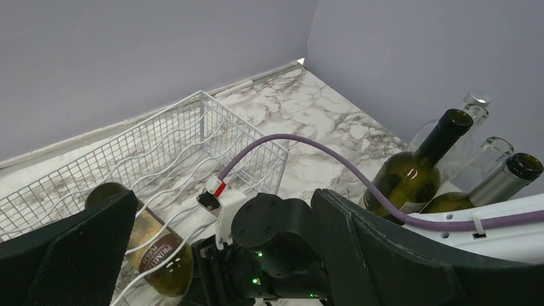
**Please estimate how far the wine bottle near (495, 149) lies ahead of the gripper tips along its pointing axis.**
15.8 cm

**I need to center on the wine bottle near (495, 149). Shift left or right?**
right

